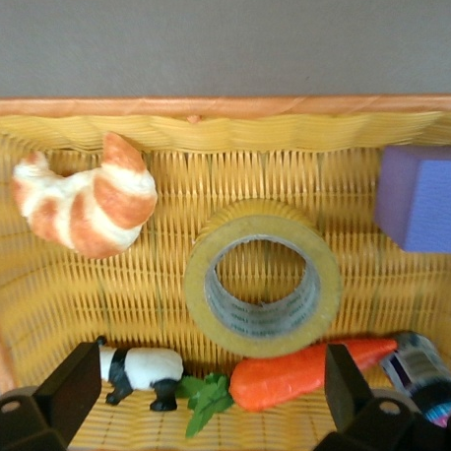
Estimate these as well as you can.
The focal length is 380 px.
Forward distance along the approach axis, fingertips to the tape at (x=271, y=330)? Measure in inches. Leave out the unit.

5.0

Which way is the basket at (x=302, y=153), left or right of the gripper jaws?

right

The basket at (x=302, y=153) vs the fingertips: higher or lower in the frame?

higher

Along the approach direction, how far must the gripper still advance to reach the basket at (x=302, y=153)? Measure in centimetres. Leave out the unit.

13.8

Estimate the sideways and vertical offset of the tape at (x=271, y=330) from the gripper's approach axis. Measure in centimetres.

right: 3.7 / down: 3.3

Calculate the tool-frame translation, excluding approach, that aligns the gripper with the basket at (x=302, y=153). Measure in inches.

right: 2.4 / up: 4.1

